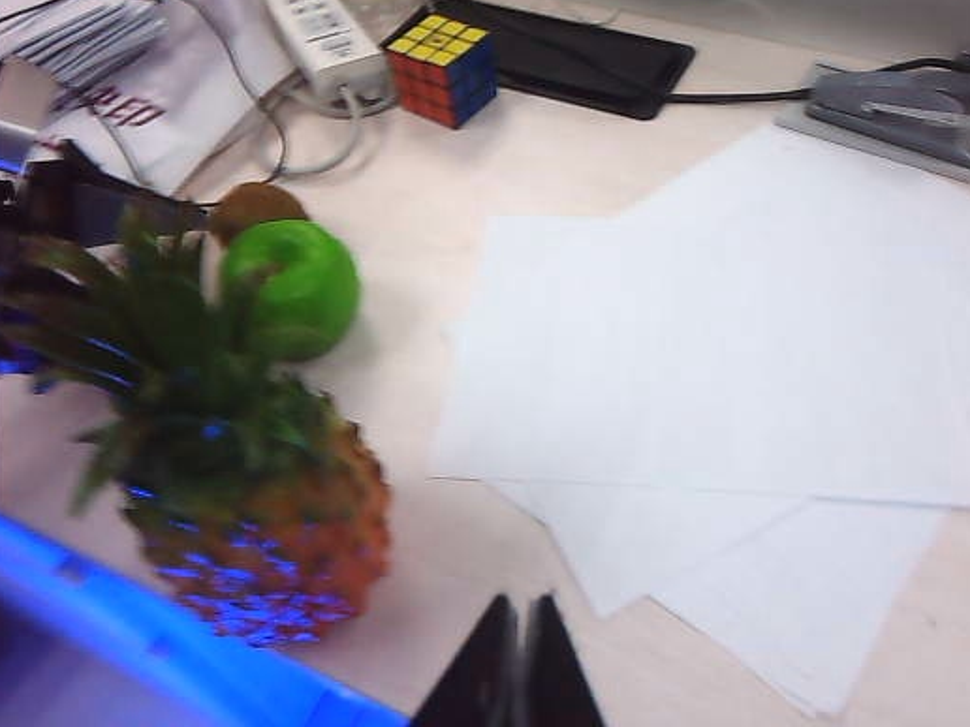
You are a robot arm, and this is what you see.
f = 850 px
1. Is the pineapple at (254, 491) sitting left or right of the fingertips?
left
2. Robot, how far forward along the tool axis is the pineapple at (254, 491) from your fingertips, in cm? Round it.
17
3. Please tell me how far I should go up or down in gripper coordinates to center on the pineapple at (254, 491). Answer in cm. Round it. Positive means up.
-16
